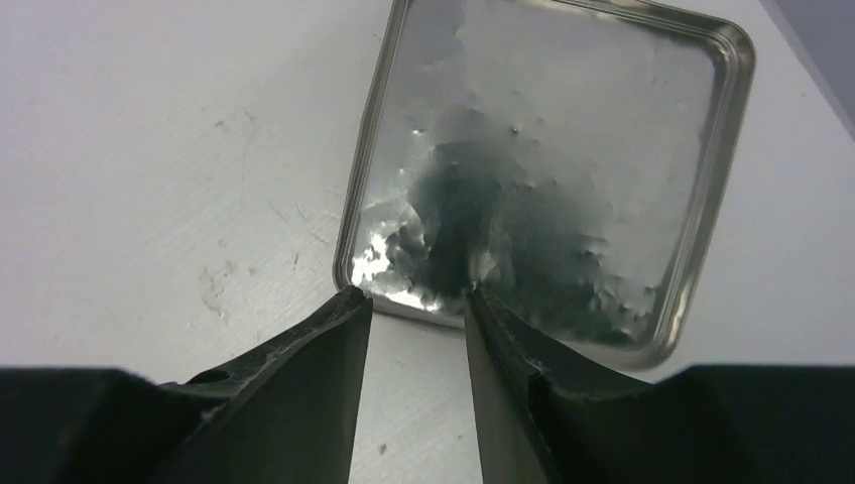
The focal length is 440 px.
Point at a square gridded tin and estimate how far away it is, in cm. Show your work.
Location: (554, 110)
Edge pixels: (363, 122), (719, 204)
Apparent span = √((719 − 363)² + (204 − 122)²) = 365 px
True span ≈ 20.0 cm
Distance from the camera = focal length × true span / apparent span = 440 × 20.0 / 365 = 24.1 cm
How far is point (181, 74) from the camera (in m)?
0.232
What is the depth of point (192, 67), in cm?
23.2
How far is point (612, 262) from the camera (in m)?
0.240
